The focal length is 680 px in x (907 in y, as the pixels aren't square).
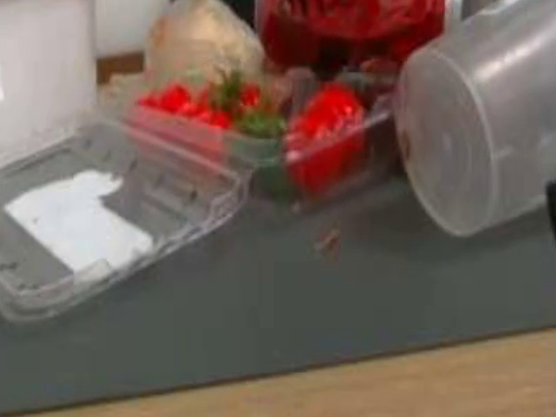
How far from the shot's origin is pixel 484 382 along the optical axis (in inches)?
7.56

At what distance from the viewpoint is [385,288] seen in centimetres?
24.4

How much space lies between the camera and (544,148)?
0.824 feet

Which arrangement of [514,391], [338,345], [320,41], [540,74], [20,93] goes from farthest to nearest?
[20,93] → [320,41] → [540,74] → [338,345] → [514,391]

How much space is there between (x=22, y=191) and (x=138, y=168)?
0.078m

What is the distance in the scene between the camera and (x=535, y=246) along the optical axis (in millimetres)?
257

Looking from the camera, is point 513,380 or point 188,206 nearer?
point 513,380

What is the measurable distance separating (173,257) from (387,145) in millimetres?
115

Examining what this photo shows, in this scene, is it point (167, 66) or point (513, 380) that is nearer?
point (513, 380)

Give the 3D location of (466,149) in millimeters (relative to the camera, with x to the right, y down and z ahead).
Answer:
(68, -16, 257)

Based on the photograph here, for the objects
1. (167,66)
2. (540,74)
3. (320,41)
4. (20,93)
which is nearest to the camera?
(540,74)

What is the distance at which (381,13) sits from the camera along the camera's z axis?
355mm

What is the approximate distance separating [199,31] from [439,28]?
21.1 cm

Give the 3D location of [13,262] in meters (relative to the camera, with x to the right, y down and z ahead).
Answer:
(-0.117, 0.018, 0.293)

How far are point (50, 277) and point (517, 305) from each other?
17.6cm

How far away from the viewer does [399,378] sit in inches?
7.79

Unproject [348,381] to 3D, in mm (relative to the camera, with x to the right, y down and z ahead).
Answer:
(20, 37, 199)

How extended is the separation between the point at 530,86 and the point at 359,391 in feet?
0.366

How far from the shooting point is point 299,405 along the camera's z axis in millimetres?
191

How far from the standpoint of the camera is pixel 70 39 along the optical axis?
454 millimetres

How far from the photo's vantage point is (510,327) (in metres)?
0.214

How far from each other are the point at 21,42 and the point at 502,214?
30.2 cm

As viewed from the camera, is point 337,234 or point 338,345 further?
point 337,234
